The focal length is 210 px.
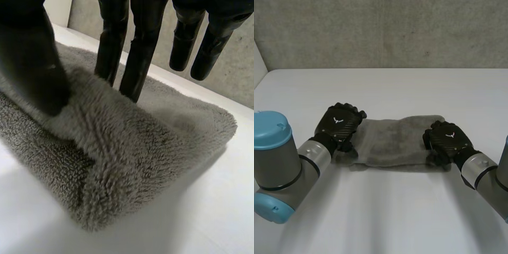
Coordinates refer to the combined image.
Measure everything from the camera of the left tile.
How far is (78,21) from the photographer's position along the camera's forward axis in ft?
2.851

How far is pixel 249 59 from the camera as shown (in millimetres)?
558

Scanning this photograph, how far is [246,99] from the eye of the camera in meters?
0.580

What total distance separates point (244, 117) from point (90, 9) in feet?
2.286

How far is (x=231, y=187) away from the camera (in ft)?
0.805

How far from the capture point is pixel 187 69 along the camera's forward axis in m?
0.653

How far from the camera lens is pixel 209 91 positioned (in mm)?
614

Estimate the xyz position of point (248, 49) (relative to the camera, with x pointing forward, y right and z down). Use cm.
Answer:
(55.5, 31.9, -20.2)

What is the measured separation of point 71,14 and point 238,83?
0.721m

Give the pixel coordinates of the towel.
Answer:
(124, 159)

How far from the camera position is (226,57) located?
1.928 feet

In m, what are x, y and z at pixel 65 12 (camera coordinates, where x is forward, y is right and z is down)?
(0.848, -0.257, -0.476)

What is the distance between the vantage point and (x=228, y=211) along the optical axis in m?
0.215
